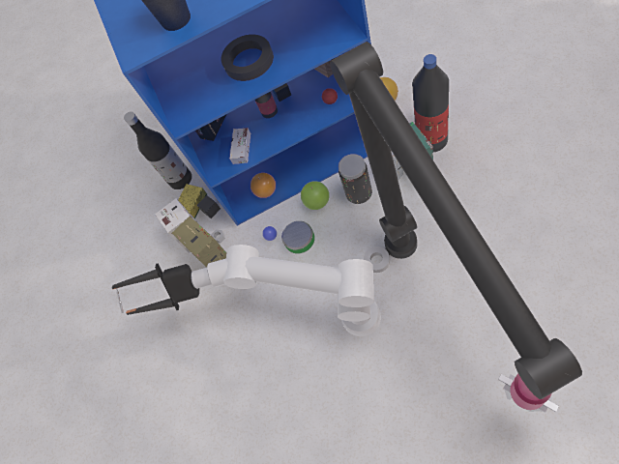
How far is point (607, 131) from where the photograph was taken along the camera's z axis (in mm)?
1370

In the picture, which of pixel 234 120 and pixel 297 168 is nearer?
pixel 234 120

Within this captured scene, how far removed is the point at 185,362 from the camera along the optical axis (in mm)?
1344

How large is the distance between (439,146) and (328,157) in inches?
12.30

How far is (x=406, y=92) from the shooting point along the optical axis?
61.82 inches

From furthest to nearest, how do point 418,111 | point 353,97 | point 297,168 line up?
point 297,168
point 418,111
point 353,97

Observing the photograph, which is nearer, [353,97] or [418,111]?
[353,97]

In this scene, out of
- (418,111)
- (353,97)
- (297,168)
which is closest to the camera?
(353,97)

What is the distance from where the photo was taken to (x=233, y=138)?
1328 millimetres

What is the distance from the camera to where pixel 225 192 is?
1.54 metres

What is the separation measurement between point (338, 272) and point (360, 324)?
223mm

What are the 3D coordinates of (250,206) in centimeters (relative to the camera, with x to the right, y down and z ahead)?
(-16.6, -7.3, 150.3)

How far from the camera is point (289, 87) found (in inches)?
55.10

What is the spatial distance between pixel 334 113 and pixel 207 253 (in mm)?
472

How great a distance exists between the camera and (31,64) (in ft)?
6.61

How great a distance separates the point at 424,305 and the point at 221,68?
2.400 ft

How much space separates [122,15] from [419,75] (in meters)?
0.66

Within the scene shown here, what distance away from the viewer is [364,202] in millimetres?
1428

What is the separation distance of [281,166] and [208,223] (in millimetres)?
268

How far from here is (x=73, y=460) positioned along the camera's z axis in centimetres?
129.4

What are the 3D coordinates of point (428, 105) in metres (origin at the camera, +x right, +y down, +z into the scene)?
(0.292, -0.308, 1.286)

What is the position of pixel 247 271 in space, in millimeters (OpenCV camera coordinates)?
(-136, 86, 1156)
